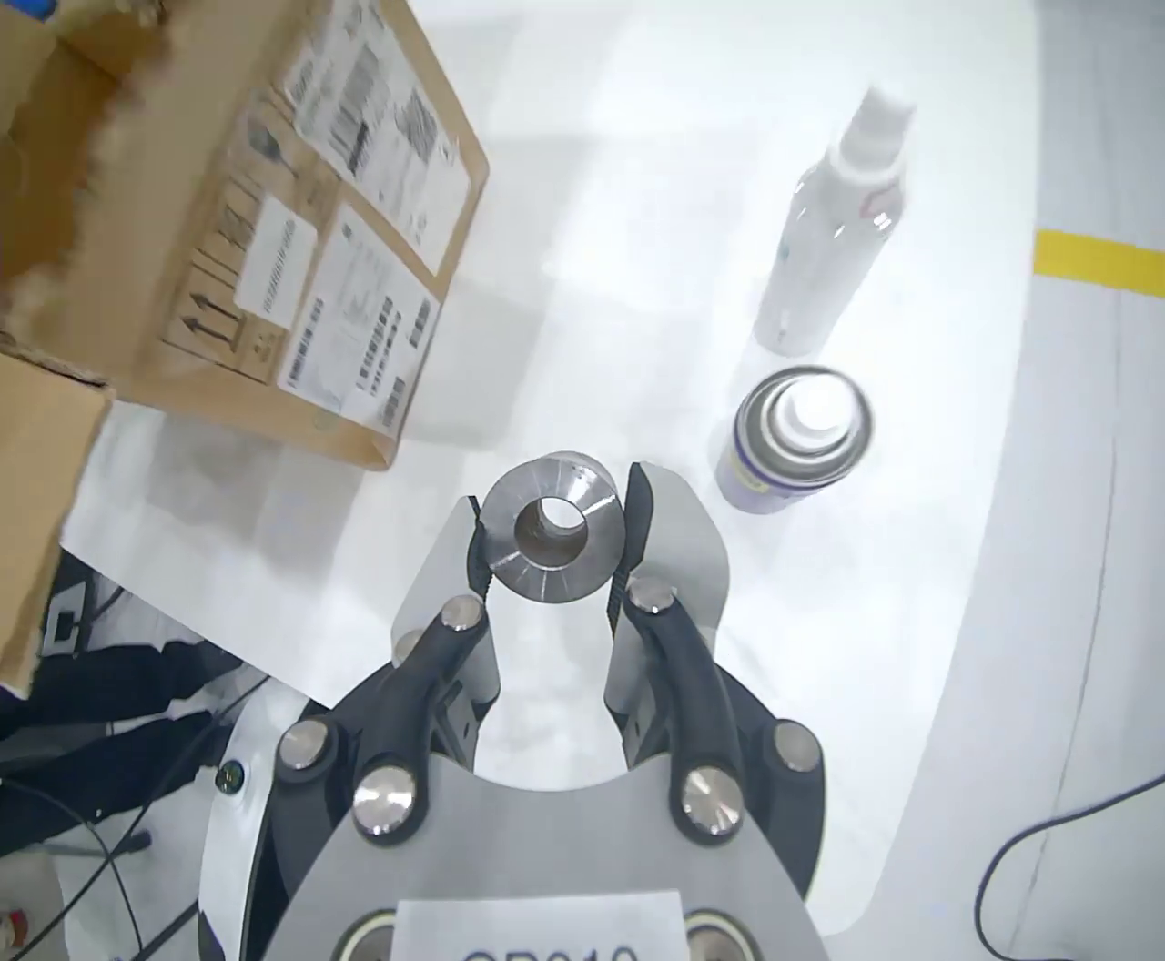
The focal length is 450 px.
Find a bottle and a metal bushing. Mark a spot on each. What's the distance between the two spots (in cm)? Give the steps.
Bottle: pixel (831, 245), depth ≈ 15.4 cm
Metal bushing: pixel (582, 498), depth ≈ 11.2 cm
Offset in the image plane ≈ 13.3 cm
Depth offset = 15.4 - 11.2 = 4.2 cm
Straight-line distance = sqrt(offset in the image plane^2 + depth offset^2) = sqrt(13.3^2 + 4.2^2) = 13.9 cm
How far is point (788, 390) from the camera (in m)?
0.145
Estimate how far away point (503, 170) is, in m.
0.312
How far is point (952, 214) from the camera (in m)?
0.227
